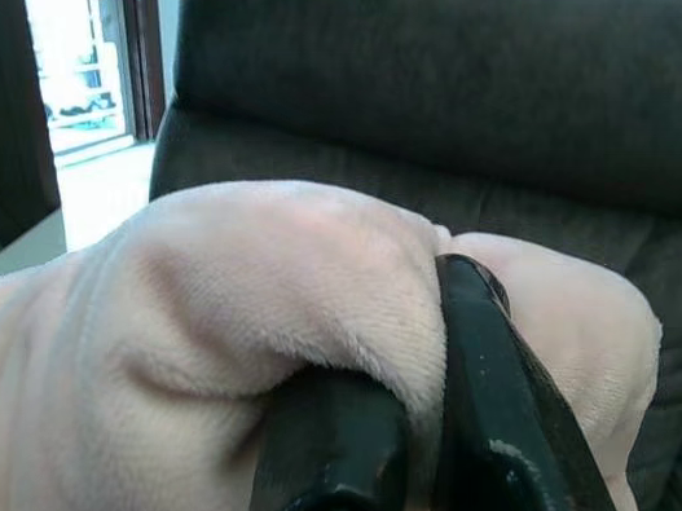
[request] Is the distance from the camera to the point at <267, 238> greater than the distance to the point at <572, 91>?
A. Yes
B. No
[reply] B
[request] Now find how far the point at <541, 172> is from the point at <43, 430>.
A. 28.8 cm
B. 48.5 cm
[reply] B
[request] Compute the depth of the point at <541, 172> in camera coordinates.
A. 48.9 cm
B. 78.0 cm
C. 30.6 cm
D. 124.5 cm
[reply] A
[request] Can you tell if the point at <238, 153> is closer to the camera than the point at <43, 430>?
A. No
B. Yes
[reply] A
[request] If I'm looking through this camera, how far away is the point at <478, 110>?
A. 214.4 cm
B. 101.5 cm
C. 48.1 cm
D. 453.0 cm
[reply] C
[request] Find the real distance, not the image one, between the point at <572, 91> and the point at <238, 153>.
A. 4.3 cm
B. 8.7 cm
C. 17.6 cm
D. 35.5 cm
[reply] D
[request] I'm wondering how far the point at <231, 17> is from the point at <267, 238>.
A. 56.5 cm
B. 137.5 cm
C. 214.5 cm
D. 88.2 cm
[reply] A
